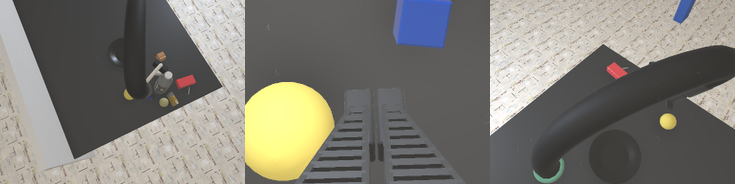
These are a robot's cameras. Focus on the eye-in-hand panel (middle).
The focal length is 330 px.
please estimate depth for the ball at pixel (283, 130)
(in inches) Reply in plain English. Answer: Measured from the camera, the ball at pixel (283, 130) is 7 inches away.
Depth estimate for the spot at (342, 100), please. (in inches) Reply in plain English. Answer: The spot at (342, 100) appears at a camera distance of 9 inches.
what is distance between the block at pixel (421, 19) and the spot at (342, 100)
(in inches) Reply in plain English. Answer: Taking depth into account, the block at pixel (421, 19) and the spot at (342, 100) are 3 inches apart.
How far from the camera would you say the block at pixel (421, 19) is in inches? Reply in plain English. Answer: The depth of the block at pixel (421, 19) is 7 inches.
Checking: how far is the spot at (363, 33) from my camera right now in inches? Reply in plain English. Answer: From where the picture was taken, the spot at (363, 33) is about 8 inches away.
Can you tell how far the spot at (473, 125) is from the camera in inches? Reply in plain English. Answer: As far as I can tell, the spot at (473, 125) is 9 inches from the camera.
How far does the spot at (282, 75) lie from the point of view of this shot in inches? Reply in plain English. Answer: From the lens, the spot at (282, 75) is about 9 inches away.
